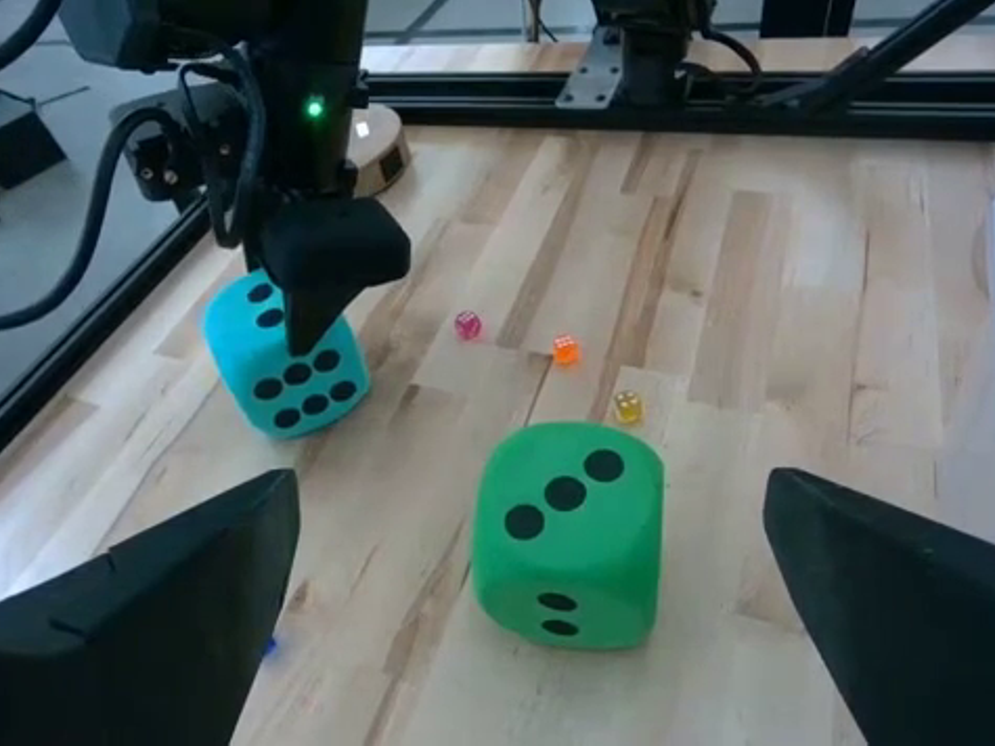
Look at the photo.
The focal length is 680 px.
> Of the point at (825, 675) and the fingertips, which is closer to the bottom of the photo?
The point at (825, 675) is closer to the bottom edge than the fingertips.
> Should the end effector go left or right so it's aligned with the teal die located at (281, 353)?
That's left.
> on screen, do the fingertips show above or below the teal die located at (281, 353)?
In the photo, the fingertips are below the teal die located at (281, 353).
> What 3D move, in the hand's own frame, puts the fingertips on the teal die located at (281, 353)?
Move 4.8 inches left, 2.6 inches down and 10.6 inches forward.
